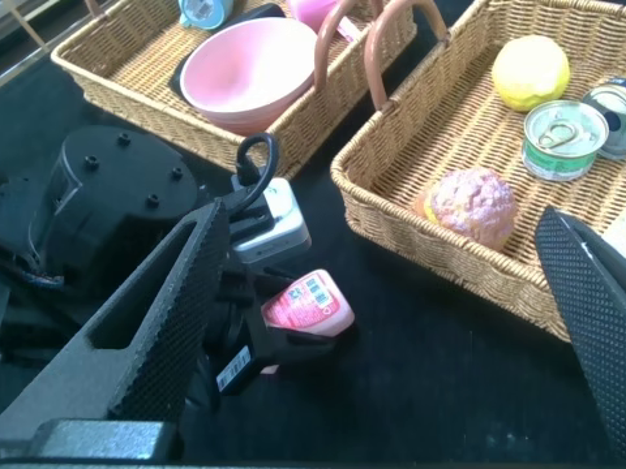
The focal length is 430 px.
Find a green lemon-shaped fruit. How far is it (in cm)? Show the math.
Pixel: (531, 71)
Opposite edges: (517, 39), (543, 102)
Apparent size = √((543 − 517)² + (102 − 39)²) = 68 px
True size ≈ 6.5 cm
Depth = focal length × true size ÷ apparent size = 430 × 6.5 ÷ 68 = 41.1 cm
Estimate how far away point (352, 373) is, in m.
0.322
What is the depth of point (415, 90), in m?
0.401
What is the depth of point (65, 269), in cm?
18.5
